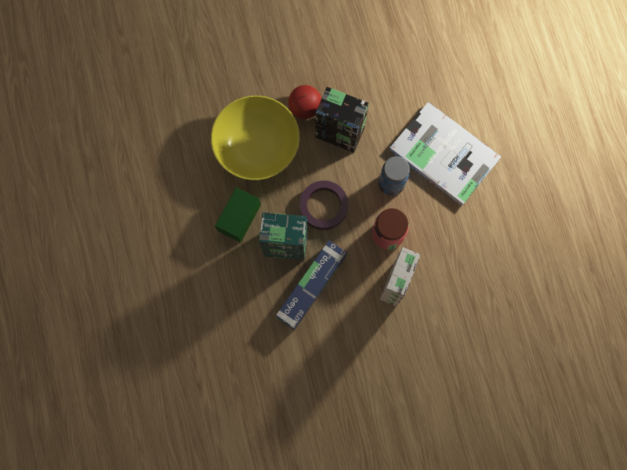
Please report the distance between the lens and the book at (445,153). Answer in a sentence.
Along the camera's viewing axis, the book at (445,153) is 1.83 m out.
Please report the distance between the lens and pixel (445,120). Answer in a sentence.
Along the camera's viewing axis, pixel (445,120) is 1.85 m out.
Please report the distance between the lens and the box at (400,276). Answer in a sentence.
Along the camera's viewing axis, the box at (400,276) is 1.63 m out.
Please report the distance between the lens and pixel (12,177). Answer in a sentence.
Along the camera's viewing axis, pixel (12,177) is 1.85 m out.
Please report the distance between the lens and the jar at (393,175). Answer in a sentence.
Along the camera's viewing axis, the jar at (393,175) is 1.72 m out.
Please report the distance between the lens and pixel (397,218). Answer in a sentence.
Along the camera's viewing axis, pixel (397,218) is 1.72 m out.
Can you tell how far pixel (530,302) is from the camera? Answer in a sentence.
The scene depth at pixel (530,302) is 1.78 m.
